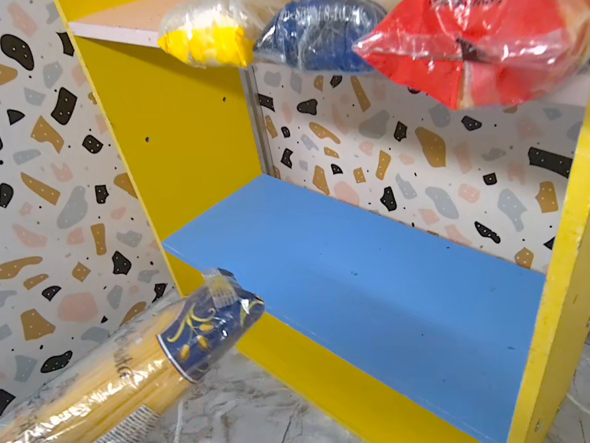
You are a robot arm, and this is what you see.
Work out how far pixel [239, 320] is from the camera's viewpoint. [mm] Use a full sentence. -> Relative to the camera, pixel [239, 320] sits at a depth of 242 mm.
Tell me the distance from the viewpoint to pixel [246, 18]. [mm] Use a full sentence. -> The depth of pixel [246, 18] is 240 mm.
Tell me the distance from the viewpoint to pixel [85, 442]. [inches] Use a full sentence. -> From the viewpoint of this photo, pixel [85, 442] is 8.9 in away.
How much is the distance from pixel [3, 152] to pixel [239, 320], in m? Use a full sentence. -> In the real scene, pixel [3, 152] and pixel [239, 320] are separated by 0.537 m, point to point.
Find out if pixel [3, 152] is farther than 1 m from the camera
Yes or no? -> No
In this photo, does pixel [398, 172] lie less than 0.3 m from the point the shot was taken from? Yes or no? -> No
